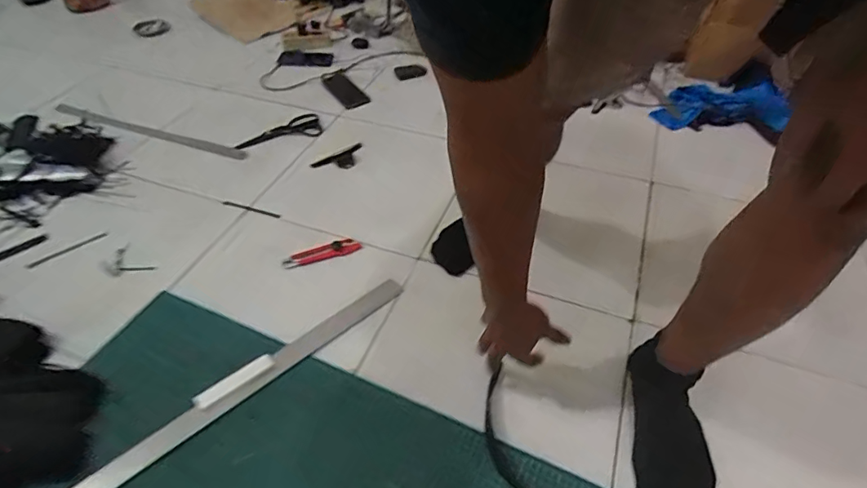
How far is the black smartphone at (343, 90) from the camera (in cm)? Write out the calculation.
Opposite edges: (329, 74), (361, 106)
True size across the view ~ 13.1 cm
Size in pixels = sqrt((361 - 329)**2 + (106 - 74)**2) = 45 px
Focal length ~ 480 px
Depth = focal length * true size / size in pixels = 480 * 13.1 / 45 = 139.7 cm
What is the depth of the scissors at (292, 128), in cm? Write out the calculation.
Opposite edges: (234, 147), (323, 132)
True size across the view ~ 23.4 cm
Size in pixels = sqrt((323 - 234)**2 + (147 - 132)**2) = 90 px
Depth = focal length * true size / size in pixels = 480 * 23.4 / 90 = 124.8 cm
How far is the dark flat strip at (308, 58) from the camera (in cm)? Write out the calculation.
Opposite edges: (278, 58), (333, 59)
True size across the view ~ 17.9 cm
Size in pixels = sqrt((333 - 278)**2 + (59 - 58)**2) = 55 px
Depth = focal length * true size / size in pixels = 480 * 17.9 / 55 = 156.2 cm
